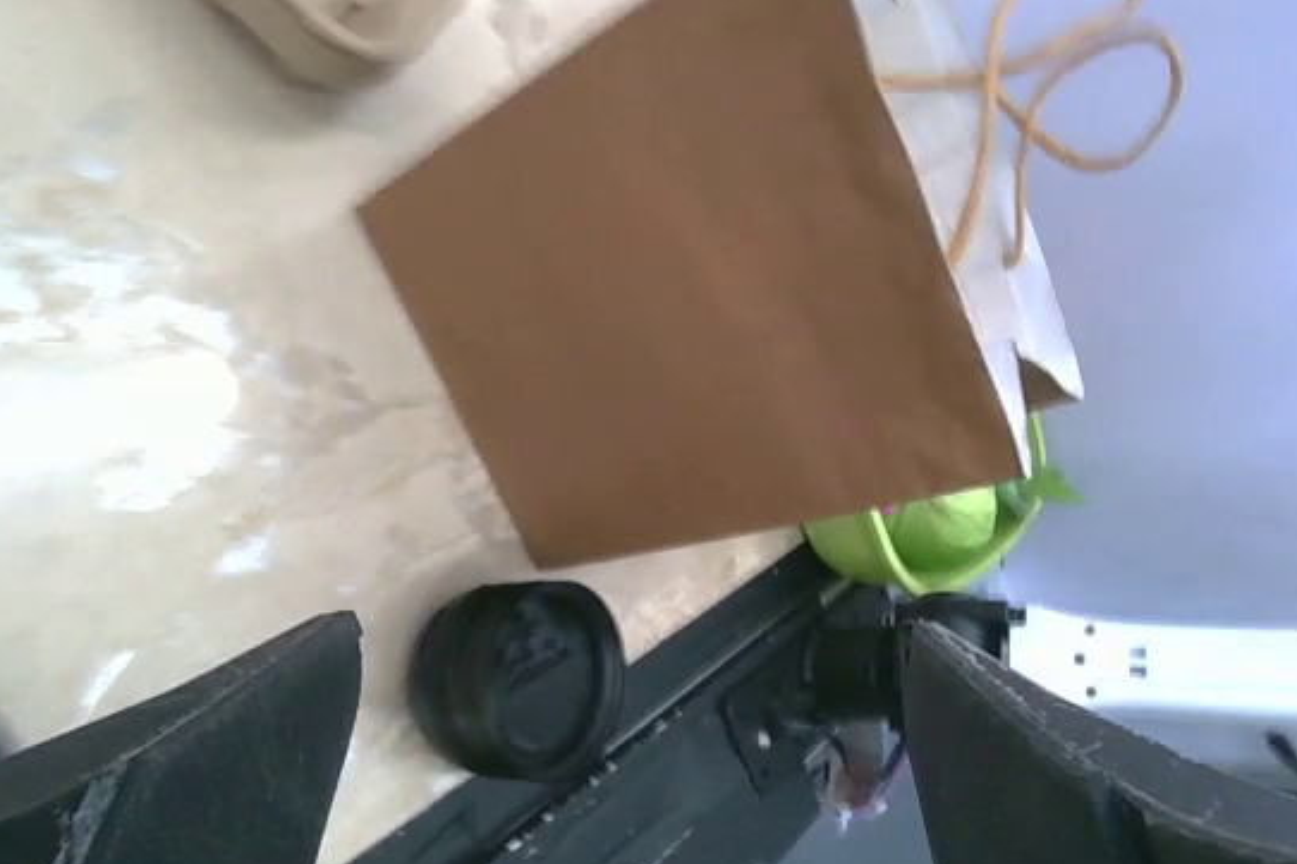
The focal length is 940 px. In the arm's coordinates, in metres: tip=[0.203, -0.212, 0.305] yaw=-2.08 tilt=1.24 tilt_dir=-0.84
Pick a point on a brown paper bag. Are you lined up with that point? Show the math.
Brown paper bag: pixel (709, 262)
Spot straight below the gripper: (125, 693)
Offset right in the picture: about 0.136 m
Offset up in the picture: about 0.161 m
Picture right, in the arm's axes = (cos(yaw), sin(yaw)) = (cos(-2.08), sin(-2.08)) = (-0.487, -0.873)
Picture up, in the arm's axes = (-sin(yaw), cos(yaw)) = (0.873, -0.487)
Move = offset right * picture right + offset up * picture up = 0.136 * (-0.487, -0.873) + 0.161 * (0.873, -0.487) = (0.074, -0.197) m
Goal = tip + move = (0.203, -0.212) + (0.074, -0.197) = (0.277, -0.409) m
Distance to move = sqrt(0.074^2 + (-0.197)^2) = 0.210 m
Lined up (within 0.02 m)? 0.210 >= 0.02, so no
